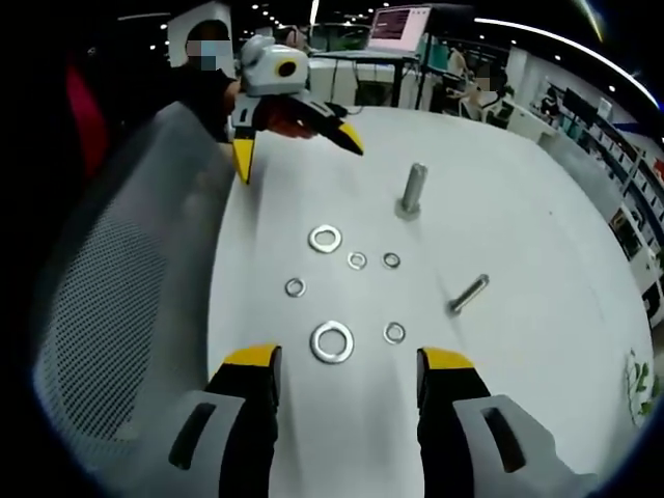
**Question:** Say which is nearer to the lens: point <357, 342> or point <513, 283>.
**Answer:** Point <357, 342>

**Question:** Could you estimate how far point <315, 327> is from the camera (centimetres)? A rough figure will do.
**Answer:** Around 17 cm

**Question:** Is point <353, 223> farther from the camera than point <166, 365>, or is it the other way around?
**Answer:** Point <353, 223>

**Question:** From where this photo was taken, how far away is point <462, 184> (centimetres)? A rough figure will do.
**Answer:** Around 31 cm

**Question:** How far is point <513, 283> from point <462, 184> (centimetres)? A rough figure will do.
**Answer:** Around 18 cm

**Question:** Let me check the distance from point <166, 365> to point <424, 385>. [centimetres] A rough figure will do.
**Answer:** Around 20 cm

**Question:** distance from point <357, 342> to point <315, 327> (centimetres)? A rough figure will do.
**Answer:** Around 4 cm

